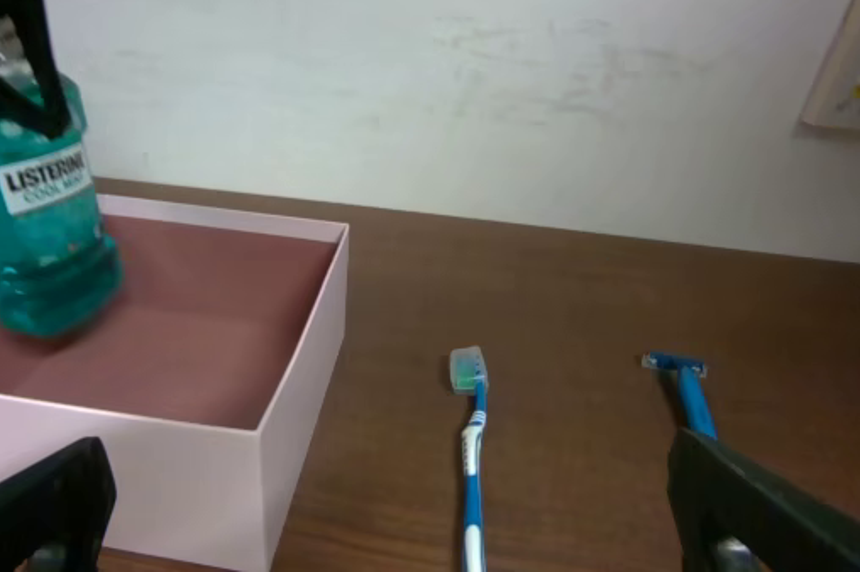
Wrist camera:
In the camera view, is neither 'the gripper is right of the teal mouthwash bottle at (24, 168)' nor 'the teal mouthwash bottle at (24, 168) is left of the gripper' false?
yes
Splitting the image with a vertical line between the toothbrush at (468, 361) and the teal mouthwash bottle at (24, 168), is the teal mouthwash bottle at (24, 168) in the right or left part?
left
